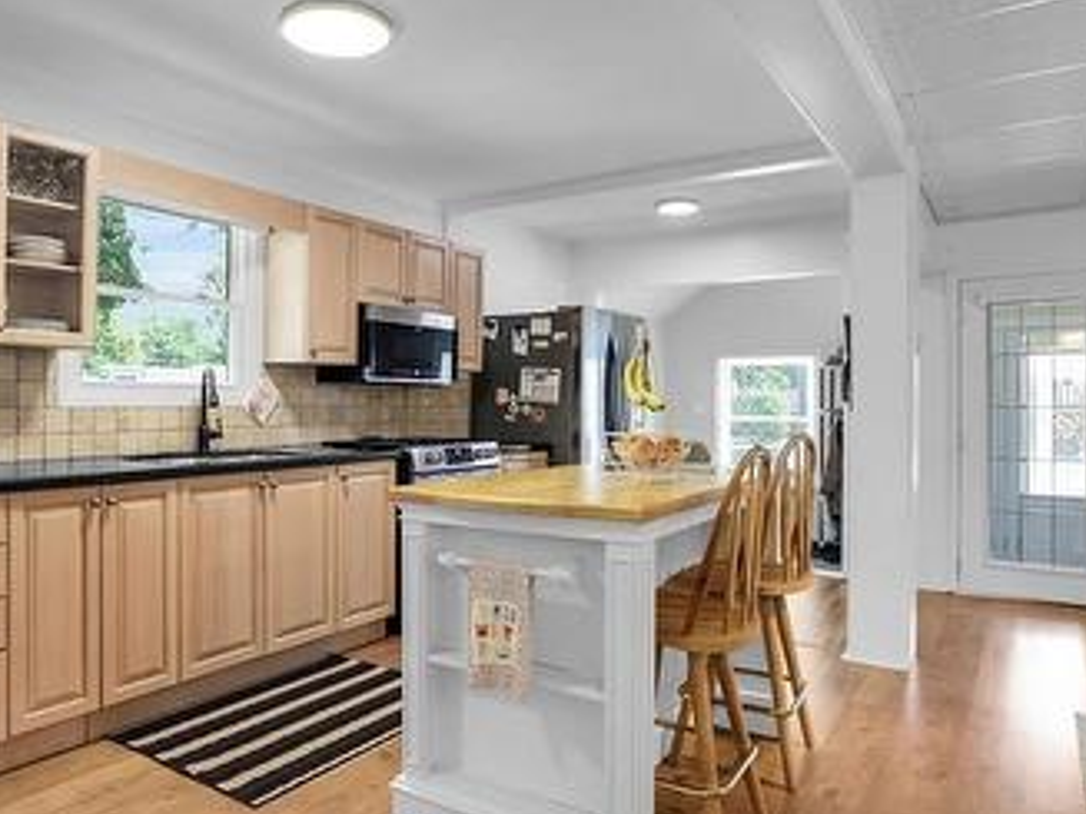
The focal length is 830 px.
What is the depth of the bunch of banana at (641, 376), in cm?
304.5
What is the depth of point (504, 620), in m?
2.156
